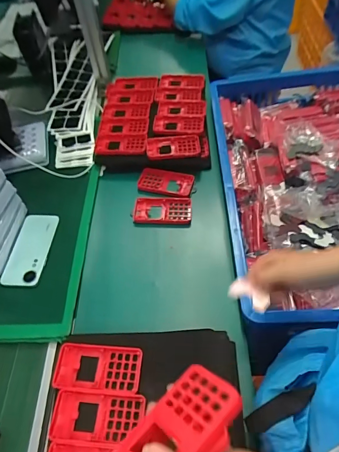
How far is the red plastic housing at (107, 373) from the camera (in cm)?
49.5
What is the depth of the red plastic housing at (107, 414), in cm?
46.1
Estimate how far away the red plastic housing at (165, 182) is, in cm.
77.9
